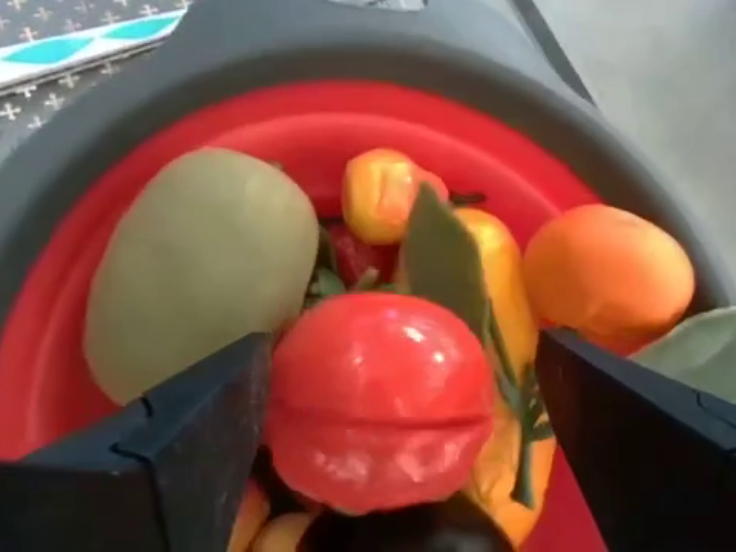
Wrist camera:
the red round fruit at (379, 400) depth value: 0.10 m
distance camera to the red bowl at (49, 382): 0.12 m
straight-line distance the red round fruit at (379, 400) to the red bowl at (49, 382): 0.08 m
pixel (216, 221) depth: 0.11 m
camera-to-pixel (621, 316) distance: 0.13 m
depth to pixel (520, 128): 0.15 m
